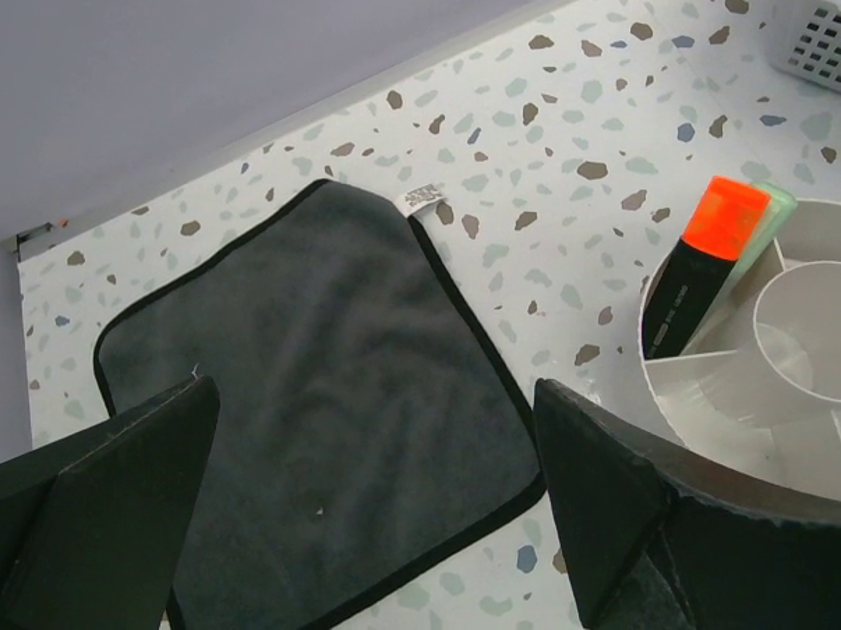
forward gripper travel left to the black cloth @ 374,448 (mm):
90
